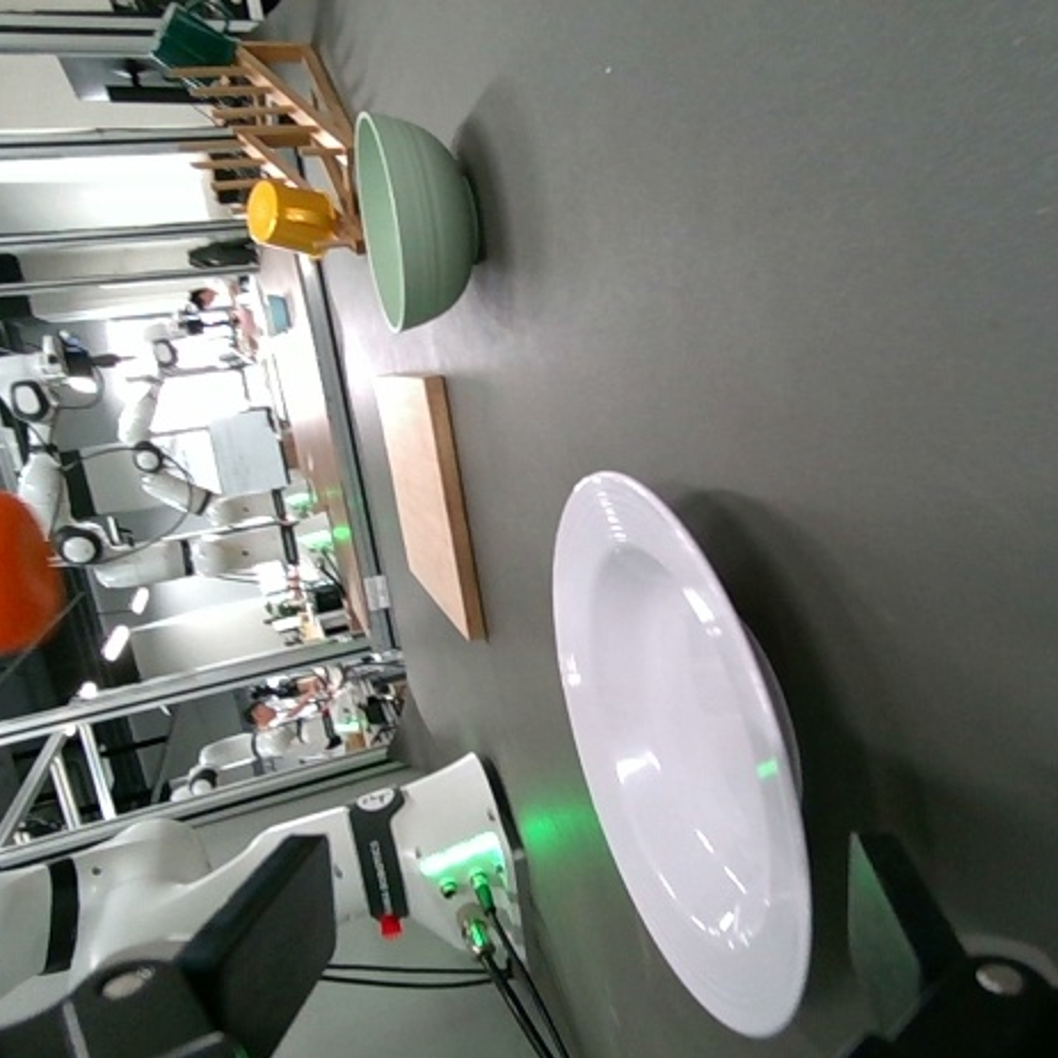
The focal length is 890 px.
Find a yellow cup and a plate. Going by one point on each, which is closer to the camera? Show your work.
Yellow cup: pixel (293, 218), depth: about 93.9 cm
Plate: pixel (679, 720), depth: about 38.6 cm
Comparison: 38.6 < 93.9
Closer: plate
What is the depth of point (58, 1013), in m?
0.107
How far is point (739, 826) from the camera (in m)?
0.346
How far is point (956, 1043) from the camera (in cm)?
9.4
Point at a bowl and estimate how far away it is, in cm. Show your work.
Pixel: (414, 195)
Edges: (404, 122), (435, 316)
Size in the image = sqrt((435 - 404)^2 + (316 - 122)^2) = 196 px
Actual size: about 11.2 cm
Distance from the camera = focal length * actual size / size in the image = 890 * 11.2 / 196 = 50.9 cm
